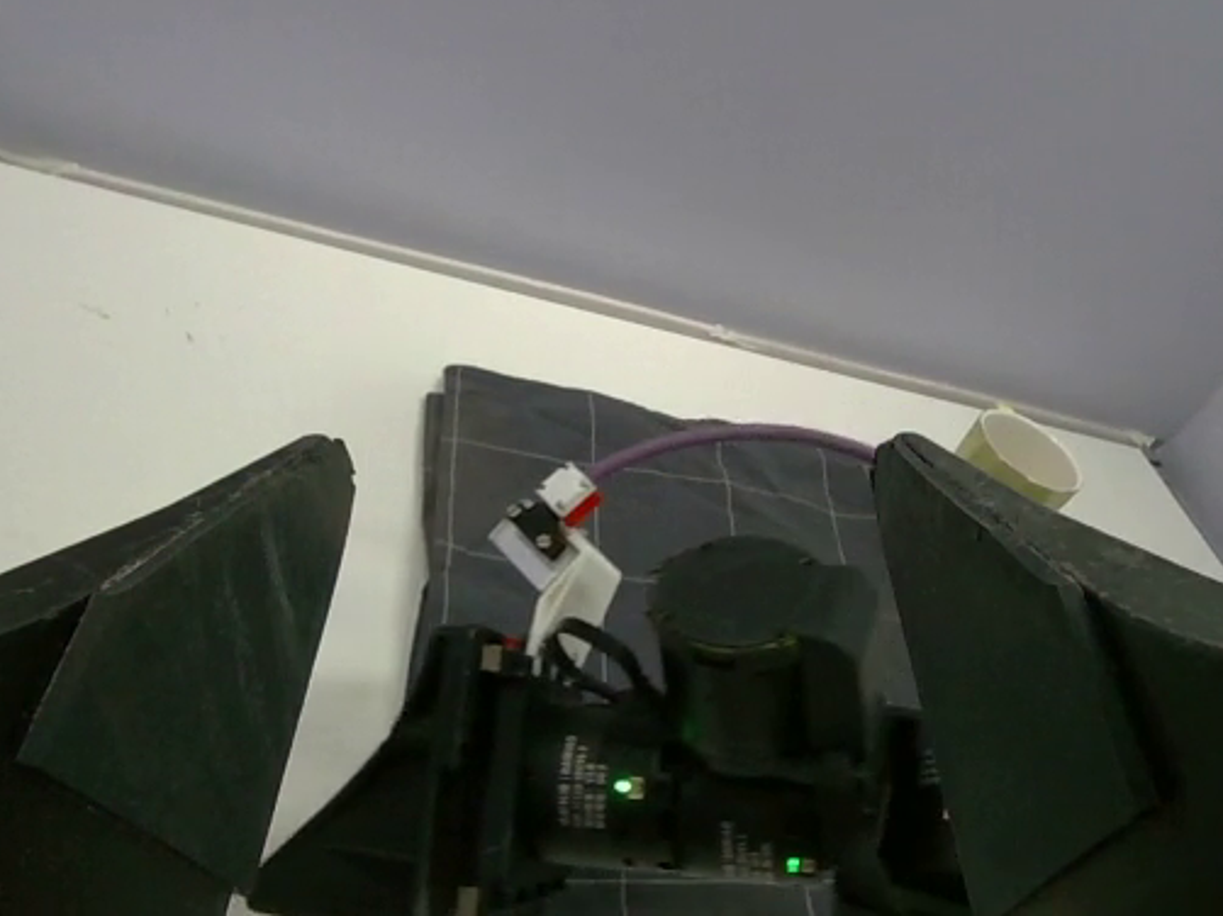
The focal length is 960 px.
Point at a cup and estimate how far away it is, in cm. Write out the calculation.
Pixel: (1009, 447)
Edge pixels: (973, 426), (1078, 487)
Size in the image = sqrt((1078 - 973)^2 + (487 - 426)^2) = 121 px
True size ≈ 8.8 cm
Distance = focal length * true size / size in the image = 960 * 8.8 / 121 = 69.8 cm
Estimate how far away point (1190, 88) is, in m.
0.77
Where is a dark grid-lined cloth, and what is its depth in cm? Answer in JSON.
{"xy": [500, 429], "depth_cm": 63.4}
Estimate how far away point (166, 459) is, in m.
0.52
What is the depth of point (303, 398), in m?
0.60
